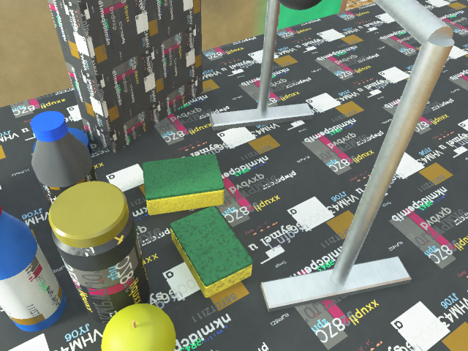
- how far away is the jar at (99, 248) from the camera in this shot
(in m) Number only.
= 0.312
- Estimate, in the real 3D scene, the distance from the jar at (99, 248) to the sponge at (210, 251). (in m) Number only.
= 0.145
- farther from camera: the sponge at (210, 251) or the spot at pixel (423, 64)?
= sponge at (210, 251)
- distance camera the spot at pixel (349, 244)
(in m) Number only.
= 0.379
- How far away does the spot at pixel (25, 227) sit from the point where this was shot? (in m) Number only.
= 0.337
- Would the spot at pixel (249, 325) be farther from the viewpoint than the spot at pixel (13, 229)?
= yes
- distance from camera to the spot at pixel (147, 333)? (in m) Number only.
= 0.341
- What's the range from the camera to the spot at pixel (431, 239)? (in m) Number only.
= 0.491
